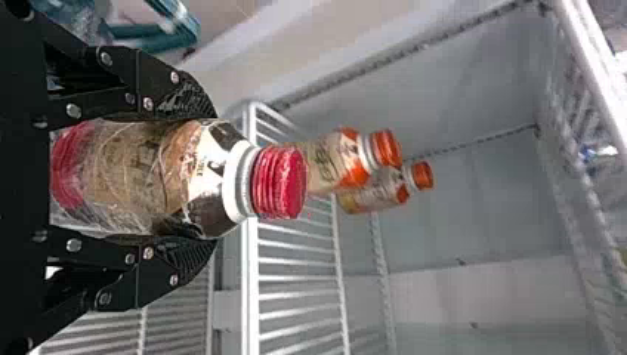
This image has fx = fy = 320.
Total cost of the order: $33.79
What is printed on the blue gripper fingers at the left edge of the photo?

The gripper fingers are black, not blue.

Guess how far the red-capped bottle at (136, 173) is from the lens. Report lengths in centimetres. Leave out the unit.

15.3

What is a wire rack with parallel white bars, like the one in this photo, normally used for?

Holding items as a shelf

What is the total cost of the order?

$33.79

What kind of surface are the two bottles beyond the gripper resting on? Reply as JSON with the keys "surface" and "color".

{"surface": "wire rack", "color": "white"}

